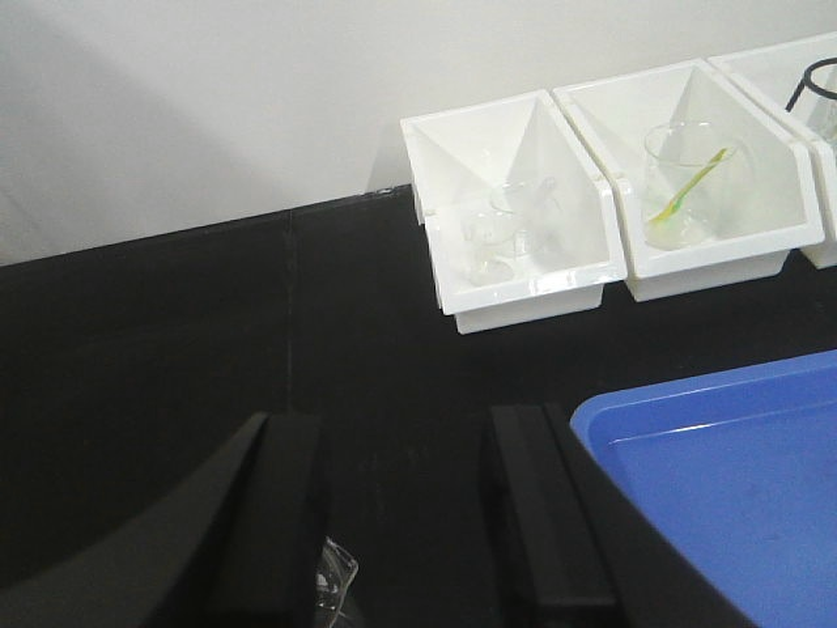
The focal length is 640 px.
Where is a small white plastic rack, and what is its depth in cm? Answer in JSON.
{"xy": [468, 151], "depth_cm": 68.0}
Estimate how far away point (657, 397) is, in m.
0.46
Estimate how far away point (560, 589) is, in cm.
7.6
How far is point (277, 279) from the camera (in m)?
0.68
